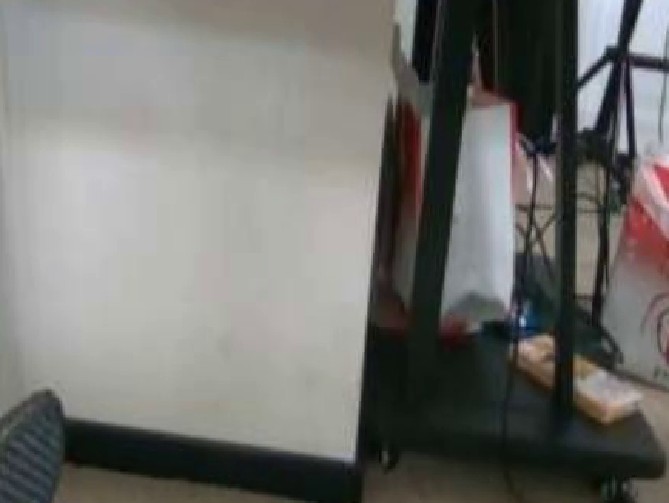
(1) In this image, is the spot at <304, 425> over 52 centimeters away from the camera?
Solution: yes
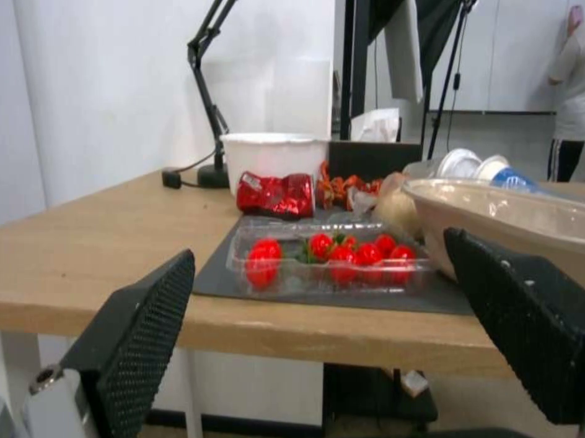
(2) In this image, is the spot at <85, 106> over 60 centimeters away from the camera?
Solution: yes
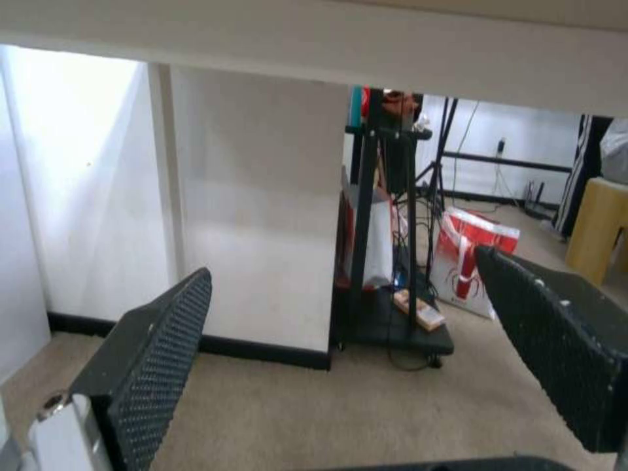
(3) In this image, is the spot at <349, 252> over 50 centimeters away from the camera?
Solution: yes
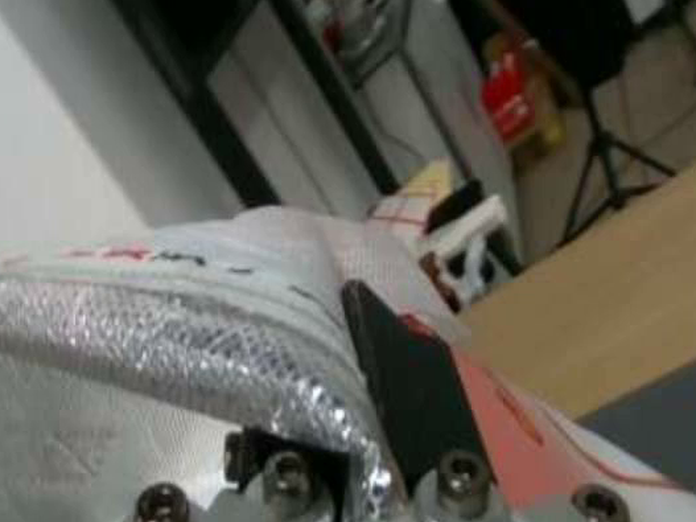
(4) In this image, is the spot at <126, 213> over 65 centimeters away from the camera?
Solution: yes
